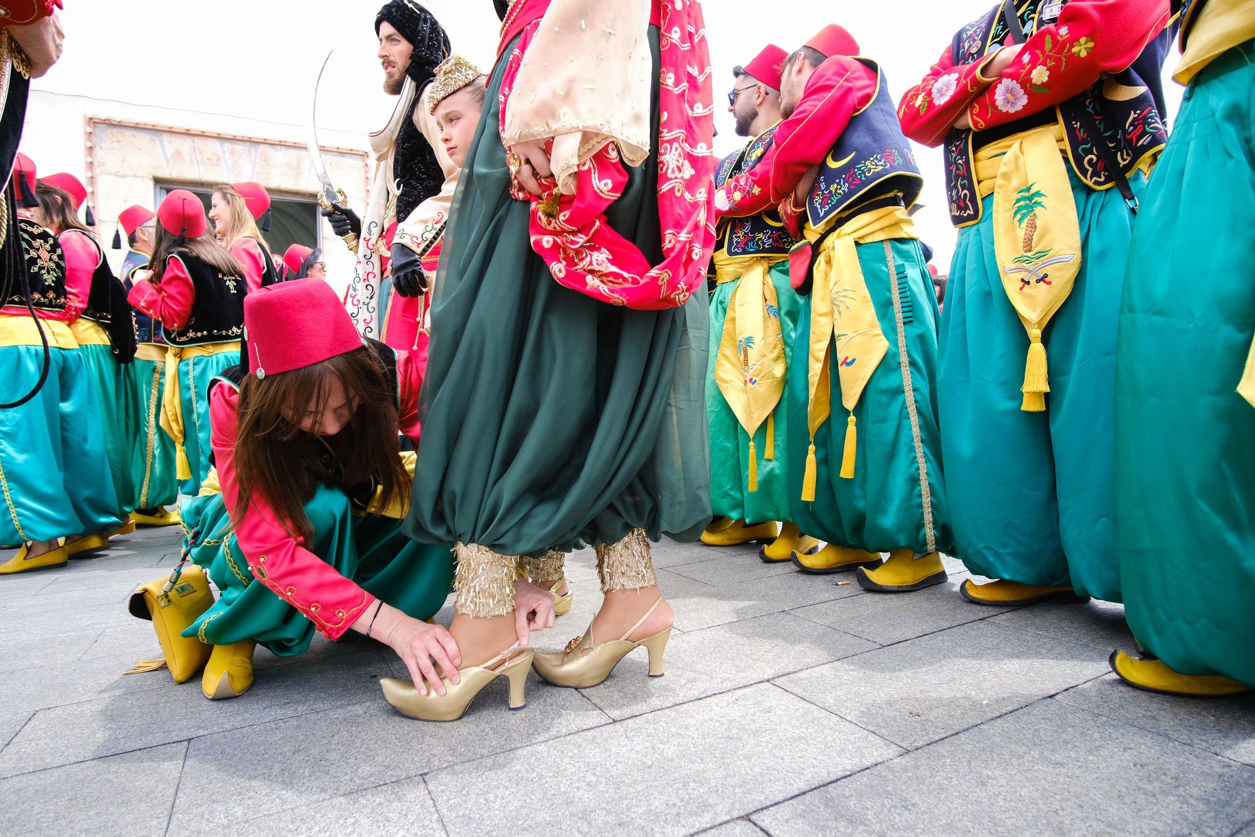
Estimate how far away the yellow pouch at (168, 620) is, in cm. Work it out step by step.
Opposite edges: (145, 584), (201, 668)
Actual span ~ 20.8 cm
Span in pixels = sqrt((201 - 145)**2 + (668 - 584)**2) = 101 px
Focal length ~ 740 px
Distance = focal length * actual span / span in pixels = 740 * 20.8 / 101 = 152.4 cm
